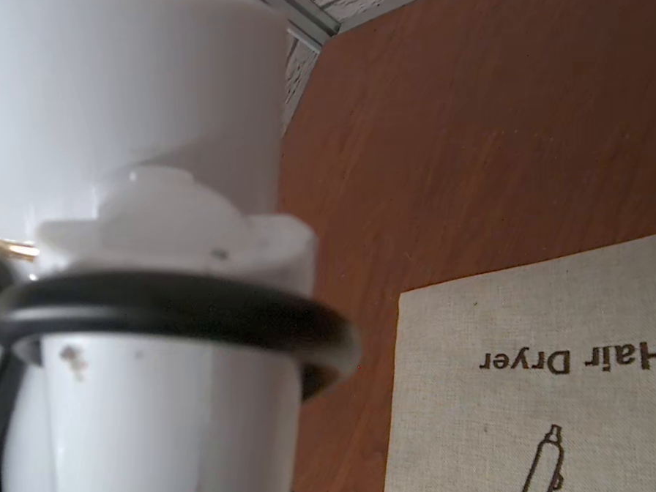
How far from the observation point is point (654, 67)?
35.8 cm

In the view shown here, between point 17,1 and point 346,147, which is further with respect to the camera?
point 346,147

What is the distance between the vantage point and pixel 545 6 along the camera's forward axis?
1.443 ft

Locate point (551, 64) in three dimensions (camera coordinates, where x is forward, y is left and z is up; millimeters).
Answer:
(414, -142, 114)

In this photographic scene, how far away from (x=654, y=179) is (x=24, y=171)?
33.6 cm

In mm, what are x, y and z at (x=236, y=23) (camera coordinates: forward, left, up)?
(66, 12, 27)

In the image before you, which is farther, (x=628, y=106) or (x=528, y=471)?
(x=628, y=106)

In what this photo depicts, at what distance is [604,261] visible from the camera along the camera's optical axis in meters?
0.327

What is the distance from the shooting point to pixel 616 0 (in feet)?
1.301

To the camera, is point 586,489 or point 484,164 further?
point 484,164

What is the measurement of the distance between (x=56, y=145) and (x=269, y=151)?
0.031 meters

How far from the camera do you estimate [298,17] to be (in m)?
0.725

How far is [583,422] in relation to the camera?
11.65 inches

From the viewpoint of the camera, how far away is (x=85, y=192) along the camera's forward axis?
0.203ft

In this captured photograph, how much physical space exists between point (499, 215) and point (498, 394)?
0.116 metres

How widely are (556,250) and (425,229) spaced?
102 mm

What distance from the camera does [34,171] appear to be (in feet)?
0.205

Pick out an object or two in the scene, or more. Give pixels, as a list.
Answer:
- black cord (177, 310)
